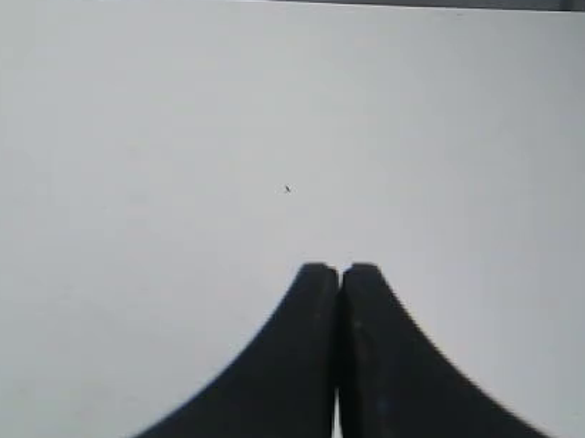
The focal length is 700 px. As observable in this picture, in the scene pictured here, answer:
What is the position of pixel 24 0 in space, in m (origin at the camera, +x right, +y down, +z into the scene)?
(-0.242, -0.199, 0.639)

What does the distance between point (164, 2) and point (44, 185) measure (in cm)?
28.5

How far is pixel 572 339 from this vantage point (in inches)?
14.24

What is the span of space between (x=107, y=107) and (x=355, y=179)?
0.626ft

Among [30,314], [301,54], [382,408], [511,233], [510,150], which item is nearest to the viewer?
[382,408]

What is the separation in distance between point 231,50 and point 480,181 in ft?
0.81

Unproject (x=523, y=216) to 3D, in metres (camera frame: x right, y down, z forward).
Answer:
(0.144, -0.001, 0.434)

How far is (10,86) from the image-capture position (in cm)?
52.7

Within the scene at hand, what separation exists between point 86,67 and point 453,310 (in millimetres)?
348

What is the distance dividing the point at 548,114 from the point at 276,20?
0.26 metres

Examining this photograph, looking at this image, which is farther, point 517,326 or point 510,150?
point 510,150

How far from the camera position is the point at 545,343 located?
1.177ft

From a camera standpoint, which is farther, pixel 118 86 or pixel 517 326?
pixel 118 86

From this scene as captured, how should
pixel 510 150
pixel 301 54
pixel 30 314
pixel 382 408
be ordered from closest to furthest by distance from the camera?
pixel 382 408
pixel 30 314
pixel 510 150
pixel 301 54

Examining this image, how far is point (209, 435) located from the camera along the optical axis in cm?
6.8

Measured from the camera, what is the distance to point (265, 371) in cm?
8.3

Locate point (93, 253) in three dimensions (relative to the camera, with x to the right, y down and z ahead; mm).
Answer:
(-109, 18, 396)

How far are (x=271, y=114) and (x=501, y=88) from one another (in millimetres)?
193

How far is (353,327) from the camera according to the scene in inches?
3.75

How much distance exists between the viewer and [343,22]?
642mm

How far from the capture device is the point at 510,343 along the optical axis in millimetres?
358

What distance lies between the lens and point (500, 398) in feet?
1.09

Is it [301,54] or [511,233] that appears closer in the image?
[511,233]
